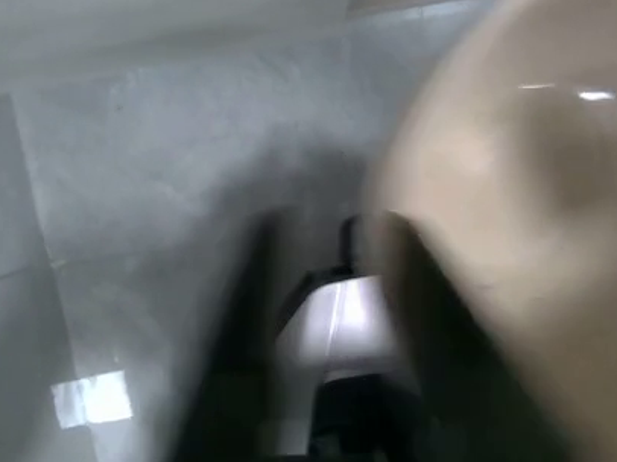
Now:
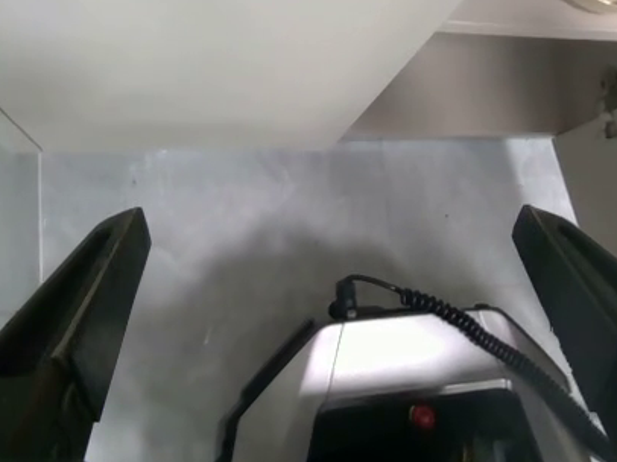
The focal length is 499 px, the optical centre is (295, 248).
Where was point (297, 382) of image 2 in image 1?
[295, 352]
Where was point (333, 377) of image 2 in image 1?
[333, 344]
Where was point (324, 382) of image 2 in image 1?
[323, 350]
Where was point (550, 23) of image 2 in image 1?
out of view
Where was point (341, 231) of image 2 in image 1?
[371, 137]
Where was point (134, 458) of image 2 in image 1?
[167, 397]
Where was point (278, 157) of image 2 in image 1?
[284, 51]
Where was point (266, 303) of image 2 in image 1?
[286, 231]
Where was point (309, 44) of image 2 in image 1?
out of view
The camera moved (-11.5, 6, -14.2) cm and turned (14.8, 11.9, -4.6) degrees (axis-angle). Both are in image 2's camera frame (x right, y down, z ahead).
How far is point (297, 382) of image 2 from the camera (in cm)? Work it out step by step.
In image 1: (295, 352)
Lens distortion: small
Corrected for the turn = (295, 352) rotated by (-14.8, -11.9, 4.6) degrees = (169, 498)
Shift in x = 169 - 297 = -128 px
Pixels from centre = 169 - 295 = -126 px
Depth = (focal length * move right - pixels from centre * move ahead) / shift = (499 * (-11.5) - (-126) * (-14.2)) / (-128) = (-5738.5 - 1789.2) / (-128) = -7527.7 / (-128) = 58.8 cm
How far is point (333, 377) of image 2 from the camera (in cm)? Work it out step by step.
In image 1: (333, 344)
Lens distortion: small
Corrected for the turn = (333, 344) rotated by (-14.8, -11.9, 4.6) degrees = (213, 488)
Shift in x = 213 - 333 = -120 px
Pixels from centre = 213 - 295 = -82 px
Depth = (focal length * move right - pixels from centre * move ahead) / shift = (499 * (-11.5) - (-82) * (-14.2)) / (-120) = (-5738.5 - 1164.4) / (-120) = -6902.9 / (-120) = 57.5 cm
